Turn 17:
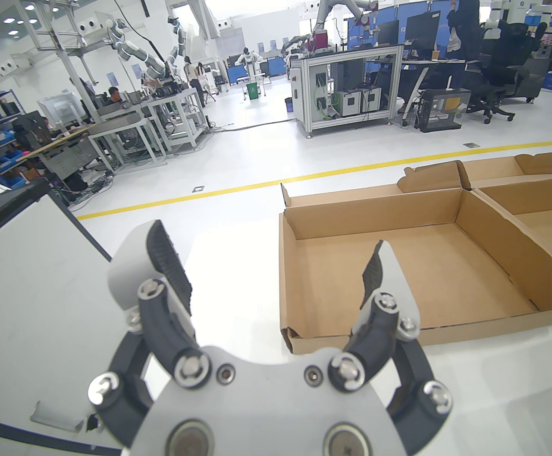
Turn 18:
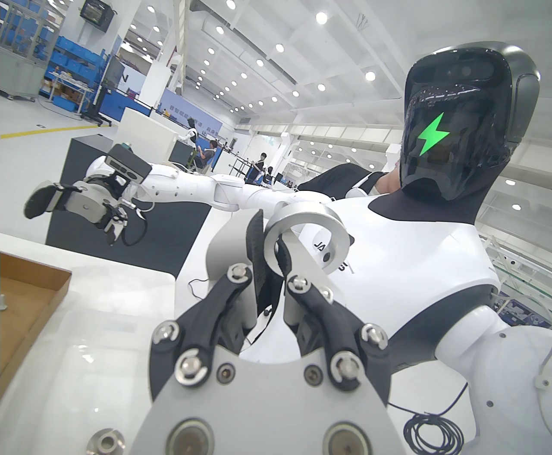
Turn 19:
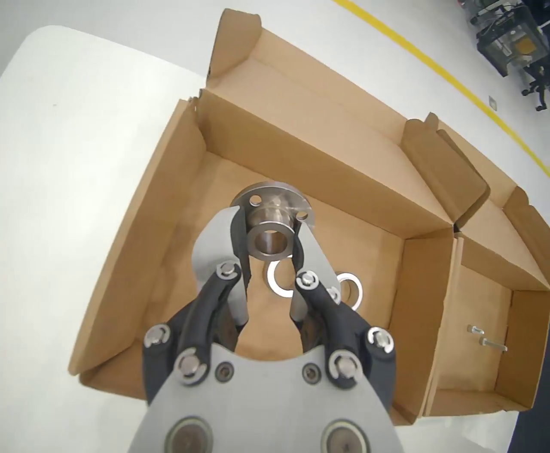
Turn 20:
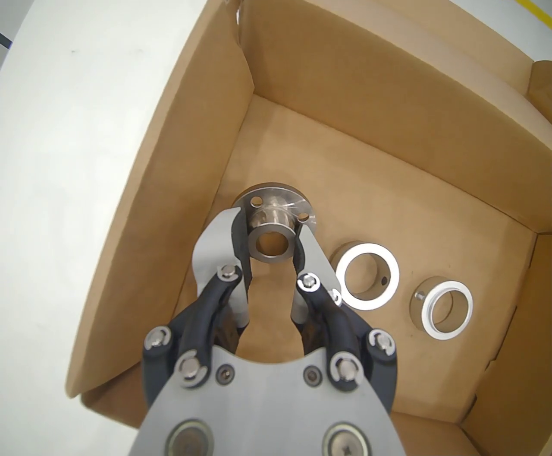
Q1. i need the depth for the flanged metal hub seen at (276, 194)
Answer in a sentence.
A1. It's about 0.12 meters away.

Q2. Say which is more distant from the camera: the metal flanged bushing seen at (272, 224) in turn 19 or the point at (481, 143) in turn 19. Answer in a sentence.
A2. That's the point at (481, 143) in turn 19.

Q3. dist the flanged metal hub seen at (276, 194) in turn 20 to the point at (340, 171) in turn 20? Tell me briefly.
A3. Approximately 0.07 meters.

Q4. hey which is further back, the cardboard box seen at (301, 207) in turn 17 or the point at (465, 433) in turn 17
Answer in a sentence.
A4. The farther one is the cardboard box seen at (301, 207) in turn 17.

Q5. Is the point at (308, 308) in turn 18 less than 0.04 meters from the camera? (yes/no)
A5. no

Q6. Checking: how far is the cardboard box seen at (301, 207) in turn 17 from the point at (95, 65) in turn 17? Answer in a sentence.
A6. The distance is about 5.82 meters.

